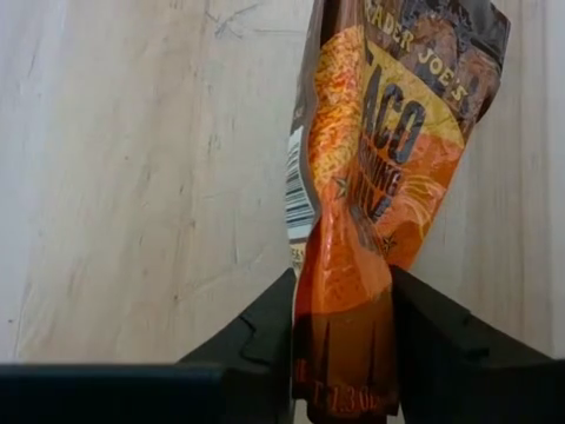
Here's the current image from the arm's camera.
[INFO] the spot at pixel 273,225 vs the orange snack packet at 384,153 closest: The orange snack packet at 384,153
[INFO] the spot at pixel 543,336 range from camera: 11.5 cm
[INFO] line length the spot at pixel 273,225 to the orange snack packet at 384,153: 4.1 cm
